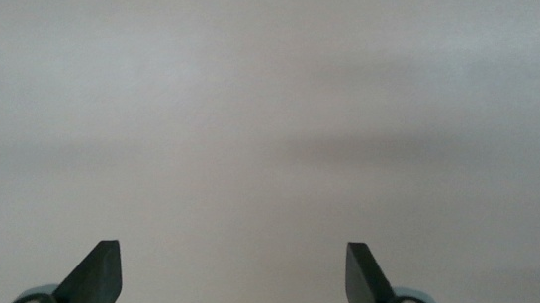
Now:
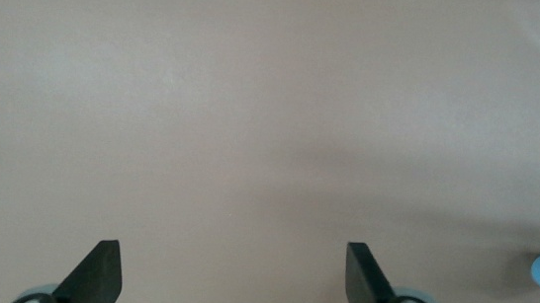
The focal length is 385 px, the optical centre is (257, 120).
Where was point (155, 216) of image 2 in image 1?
hidden
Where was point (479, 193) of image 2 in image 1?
[525, 199]
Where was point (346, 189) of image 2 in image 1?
[337, 218]
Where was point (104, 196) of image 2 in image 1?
[24, 265]
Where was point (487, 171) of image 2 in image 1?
[534, 167]
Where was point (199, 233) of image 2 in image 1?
[151, 295]
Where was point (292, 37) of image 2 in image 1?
[231, 19]
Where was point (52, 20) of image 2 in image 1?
out of view
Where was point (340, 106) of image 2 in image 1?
[313, 106]
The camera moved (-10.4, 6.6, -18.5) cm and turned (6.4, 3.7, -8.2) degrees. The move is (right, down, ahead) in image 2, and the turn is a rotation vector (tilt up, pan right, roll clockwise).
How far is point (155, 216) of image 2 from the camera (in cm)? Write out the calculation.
Match in image 1: hidden, so can't triangulate
Estimated depth ~ 63.3 cm
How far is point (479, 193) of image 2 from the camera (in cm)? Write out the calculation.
Match in image 1: (525, 199)
Lens distortion: small
With the camera's turn undone = (525, 199) rotated by (-6.4, -3.7, 8.2) degrees = (481, 277)
Shift in y = 277 - 193 = 84 px
Pixels from centre = 277 - 120 = 157 px
Depth = (focal length * move down - pixels from centre * move ahead) / shift = (385 * 6.6 - 157 * (-18.5)) / 84 = (2541 - (-2904.5)) / 84 = 5445.5 / 84 = 64.8 cm
